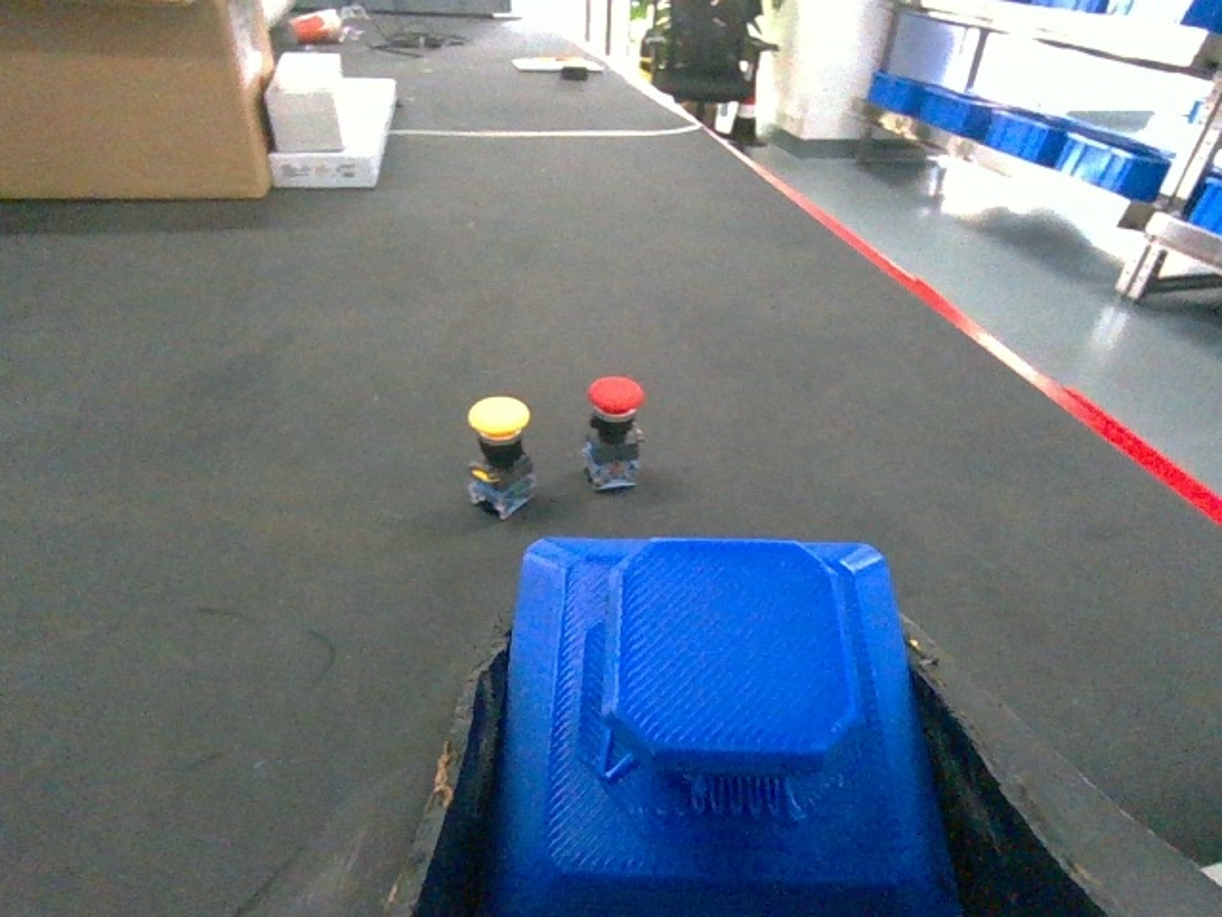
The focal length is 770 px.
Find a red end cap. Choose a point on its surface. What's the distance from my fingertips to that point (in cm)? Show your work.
Where the fingertips would meet: at (694, 651), depth ~ 10.0 cm
Red end cap: at (617, 396), depth ~ 53.1 cm
Ahead = object depth - fingertip depth = 53.1 - 10.0 = 43.1 cm
Right of the fingertips ~ -1.6 cm
Down from the fingertips ~ -7.8 cm
Distance = sqrt(ahead**2 + right**2 + down**2) = sqrt(43.1**2 + (-1.6)**2 + (-7.8)**2) = 43.8 cm
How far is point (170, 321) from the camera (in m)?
0.752
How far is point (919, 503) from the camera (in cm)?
58.9
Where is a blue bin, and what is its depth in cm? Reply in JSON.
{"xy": [715, 746], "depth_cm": 6.8}
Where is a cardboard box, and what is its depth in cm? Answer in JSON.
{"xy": [367, 100], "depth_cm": 131.8}
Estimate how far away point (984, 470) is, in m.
0.630
